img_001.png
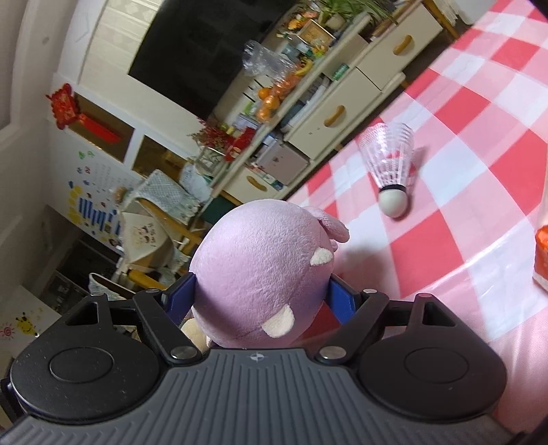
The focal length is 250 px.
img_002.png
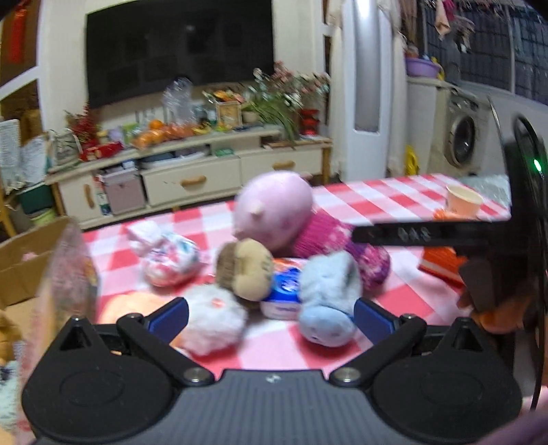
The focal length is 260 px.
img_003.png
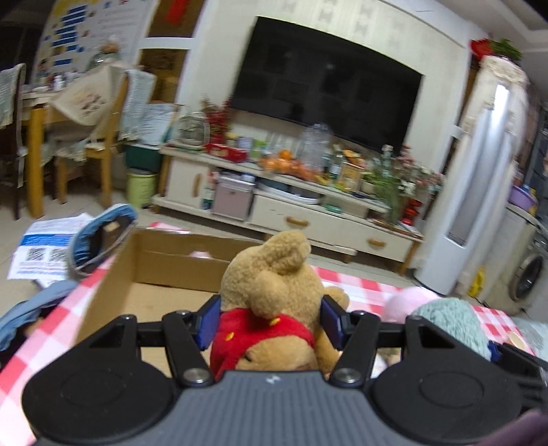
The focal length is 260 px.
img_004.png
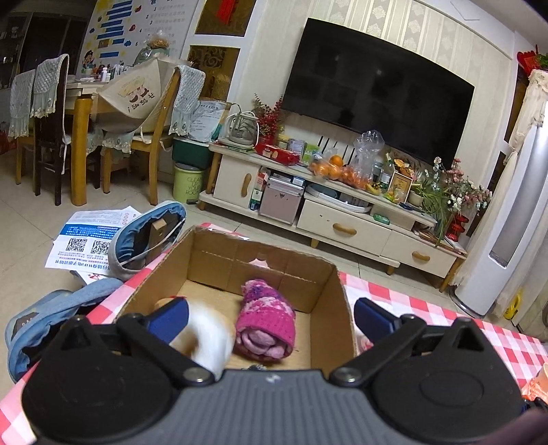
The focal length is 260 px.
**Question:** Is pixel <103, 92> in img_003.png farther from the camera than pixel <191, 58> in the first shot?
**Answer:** no

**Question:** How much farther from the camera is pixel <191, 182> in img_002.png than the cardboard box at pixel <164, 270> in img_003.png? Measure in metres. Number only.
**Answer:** 0.9

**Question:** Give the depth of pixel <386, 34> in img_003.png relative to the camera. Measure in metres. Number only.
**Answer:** 1.1

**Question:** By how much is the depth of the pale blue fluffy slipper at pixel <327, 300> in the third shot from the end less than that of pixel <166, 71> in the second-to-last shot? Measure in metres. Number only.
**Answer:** 1.1

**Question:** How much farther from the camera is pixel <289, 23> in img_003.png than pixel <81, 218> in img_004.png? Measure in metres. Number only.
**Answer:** 0.6

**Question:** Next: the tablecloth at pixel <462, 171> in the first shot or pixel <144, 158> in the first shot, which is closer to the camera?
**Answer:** tablecloth at pixel <462, 171> in the first shot

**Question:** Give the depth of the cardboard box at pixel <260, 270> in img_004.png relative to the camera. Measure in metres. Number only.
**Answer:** 0.3

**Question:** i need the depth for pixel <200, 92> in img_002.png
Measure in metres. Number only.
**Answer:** 1.3

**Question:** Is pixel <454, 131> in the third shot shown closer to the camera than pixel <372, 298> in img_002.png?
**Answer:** no

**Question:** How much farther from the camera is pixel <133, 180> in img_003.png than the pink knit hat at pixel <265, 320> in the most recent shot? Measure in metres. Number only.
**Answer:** 1.1

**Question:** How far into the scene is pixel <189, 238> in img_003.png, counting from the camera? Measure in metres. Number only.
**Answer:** 0.3

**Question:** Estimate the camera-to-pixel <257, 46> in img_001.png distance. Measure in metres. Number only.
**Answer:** 1.1

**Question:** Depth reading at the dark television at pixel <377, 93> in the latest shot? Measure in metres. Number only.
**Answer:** 1.2

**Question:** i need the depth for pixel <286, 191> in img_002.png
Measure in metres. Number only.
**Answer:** 0.3

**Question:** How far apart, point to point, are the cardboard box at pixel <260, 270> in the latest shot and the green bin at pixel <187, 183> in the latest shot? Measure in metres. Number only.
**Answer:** 1.3

